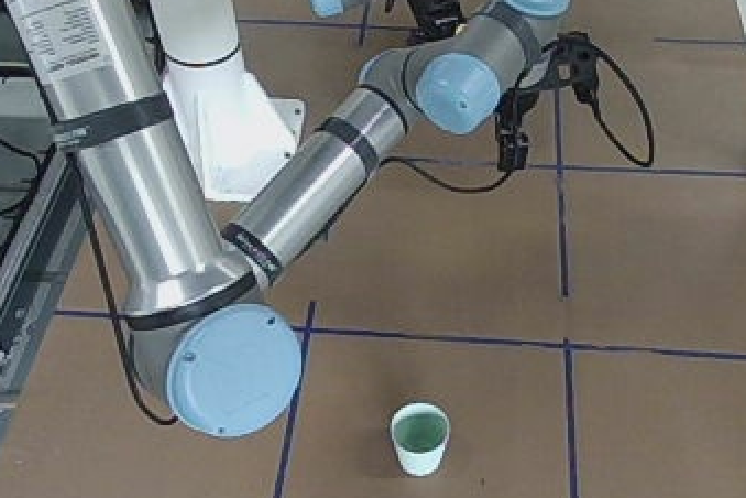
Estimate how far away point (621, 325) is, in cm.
126.1
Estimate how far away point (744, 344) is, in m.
1.242
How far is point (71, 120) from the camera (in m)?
0.616
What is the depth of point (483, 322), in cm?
126.3
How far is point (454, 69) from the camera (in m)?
0.796
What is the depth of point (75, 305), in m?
1.277
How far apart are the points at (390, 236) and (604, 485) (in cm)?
54.9
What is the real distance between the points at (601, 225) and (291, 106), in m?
0.625
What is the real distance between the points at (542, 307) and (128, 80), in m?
0.797
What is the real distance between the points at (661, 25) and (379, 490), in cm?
122.1
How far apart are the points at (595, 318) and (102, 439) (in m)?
0.754
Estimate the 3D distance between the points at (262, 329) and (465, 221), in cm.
77.2
